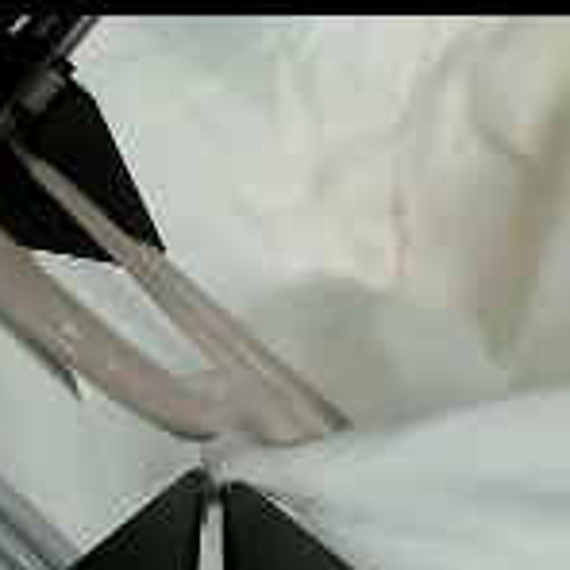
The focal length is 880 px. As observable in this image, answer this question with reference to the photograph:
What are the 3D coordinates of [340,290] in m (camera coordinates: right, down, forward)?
(0.025, 0.003, 0.402)

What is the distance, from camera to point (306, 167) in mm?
401

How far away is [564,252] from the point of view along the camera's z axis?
1.255 feet

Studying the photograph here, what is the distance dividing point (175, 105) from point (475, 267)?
0.152m

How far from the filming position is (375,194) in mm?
396

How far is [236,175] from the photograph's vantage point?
16.03 inches

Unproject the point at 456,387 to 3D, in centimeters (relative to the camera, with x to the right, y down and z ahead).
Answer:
(7.6, 4.5, 39.6)

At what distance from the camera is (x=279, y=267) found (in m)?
0.407

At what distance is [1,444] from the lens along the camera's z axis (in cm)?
44.7

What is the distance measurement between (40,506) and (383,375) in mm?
192

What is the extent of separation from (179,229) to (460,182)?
127mm

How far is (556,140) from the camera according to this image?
0.380m

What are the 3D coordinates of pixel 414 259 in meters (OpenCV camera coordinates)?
(0.056, -0.010, 0.395)

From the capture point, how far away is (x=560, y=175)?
0.380m

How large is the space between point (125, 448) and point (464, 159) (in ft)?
0.685

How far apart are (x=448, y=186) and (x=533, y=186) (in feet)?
0.111

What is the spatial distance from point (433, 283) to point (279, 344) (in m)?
0.074

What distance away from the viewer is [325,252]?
0.402m
